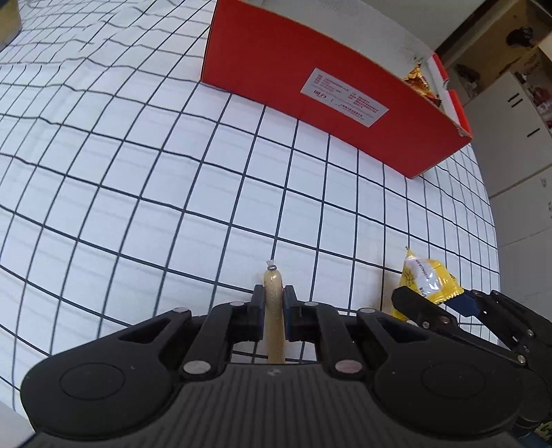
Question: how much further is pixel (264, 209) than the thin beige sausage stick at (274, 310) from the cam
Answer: Approx. 6.9 cm

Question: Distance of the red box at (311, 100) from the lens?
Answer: Approx. 22.4 cm

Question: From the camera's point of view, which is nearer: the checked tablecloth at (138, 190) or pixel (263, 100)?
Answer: The checked tablecloth at (138, 190)

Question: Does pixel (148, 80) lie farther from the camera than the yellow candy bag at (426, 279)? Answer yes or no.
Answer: Yes

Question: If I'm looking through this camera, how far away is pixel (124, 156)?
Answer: Approx. 18.2 cm

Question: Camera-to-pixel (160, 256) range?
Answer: Approx. 17.1 cm

